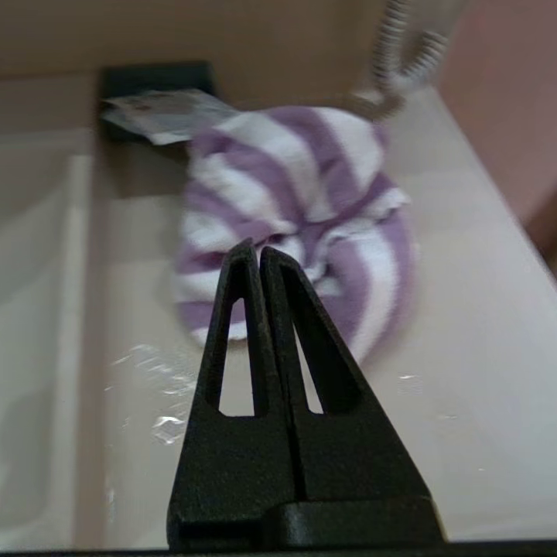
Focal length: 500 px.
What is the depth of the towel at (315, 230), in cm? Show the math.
Physical size ≈ 16.5 cm
Endpoints: (183, 217), (410, 241)
Apparent size = √((410 − 183)² + (241 − 217)²) = 228 px
Depth = focal length × physical size / apparent size = 500 × 16.5 / 228 = 36.2 cm
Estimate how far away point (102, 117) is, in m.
0.447
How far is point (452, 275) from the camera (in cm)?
38.9
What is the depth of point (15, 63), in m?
0.453
